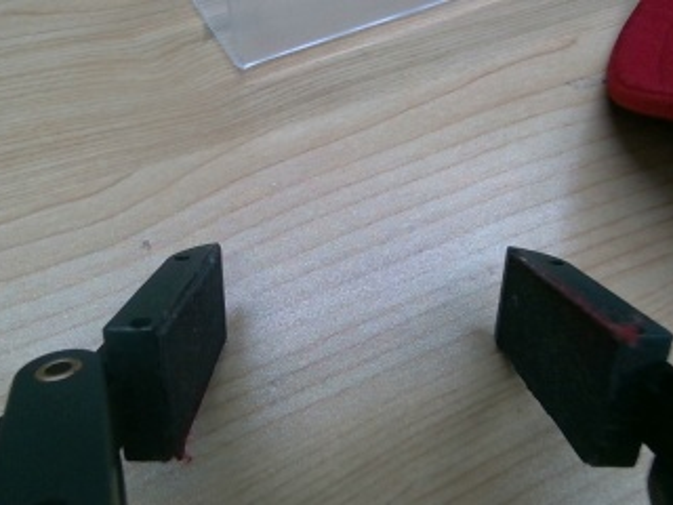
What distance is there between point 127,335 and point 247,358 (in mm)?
66

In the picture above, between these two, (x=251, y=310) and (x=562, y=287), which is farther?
(x=251, y=310)

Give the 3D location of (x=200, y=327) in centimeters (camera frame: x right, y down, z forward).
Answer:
(-2.5, 1.4, 8.4)

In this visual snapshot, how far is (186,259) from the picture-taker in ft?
0.296

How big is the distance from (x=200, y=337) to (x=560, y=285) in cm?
6.6

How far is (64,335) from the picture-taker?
0.122m

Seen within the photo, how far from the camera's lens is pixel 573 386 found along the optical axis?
78mm

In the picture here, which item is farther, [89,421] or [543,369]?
[543,369]

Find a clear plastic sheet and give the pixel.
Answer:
[314, 24]

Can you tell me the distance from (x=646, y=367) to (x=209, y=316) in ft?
0.241

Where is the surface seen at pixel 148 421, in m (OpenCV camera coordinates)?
(-0.030, 0.027, 0.070)

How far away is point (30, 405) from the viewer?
0.189ft

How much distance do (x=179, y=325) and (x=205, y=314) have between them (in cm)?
1.3

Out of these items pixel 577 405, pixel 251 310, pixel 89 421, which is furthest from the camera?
pixel 251 310

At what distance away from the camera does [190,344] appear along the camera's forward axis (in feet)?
0.259

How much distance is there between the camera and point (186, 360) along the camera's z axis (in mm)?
77

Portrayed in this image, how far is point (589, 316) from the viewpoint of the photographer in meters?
0.073

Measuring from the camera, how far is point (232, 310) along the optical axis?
13.4 centimetres
